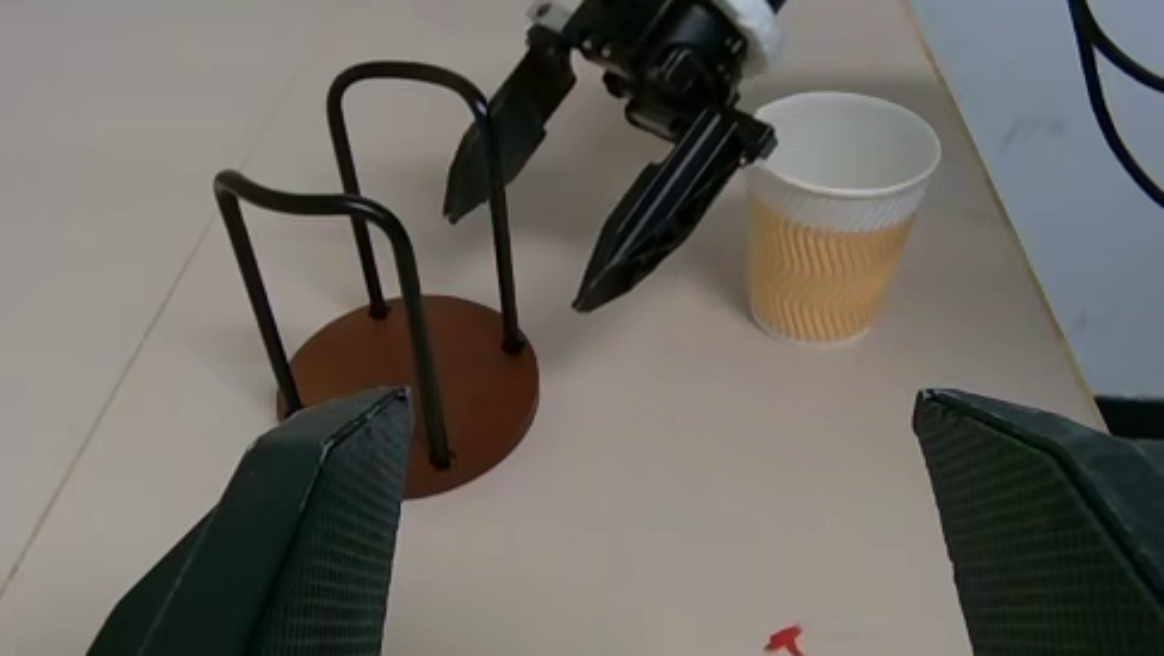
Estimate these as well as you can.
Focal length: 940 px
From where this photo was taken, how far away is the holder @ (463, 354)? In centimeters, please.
Approx. 38.9cm

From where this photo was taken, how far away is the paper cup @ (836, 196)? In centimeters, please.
Approx. 32.4cm

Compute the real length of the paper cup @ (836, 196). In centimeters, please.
Approx. 10.0cm

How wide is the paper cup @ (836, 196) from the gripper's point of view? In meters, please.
Approx. 0.059m

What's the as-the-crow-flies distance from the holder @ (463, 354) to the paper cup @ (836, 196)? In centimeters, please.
Approx. 16.0cm

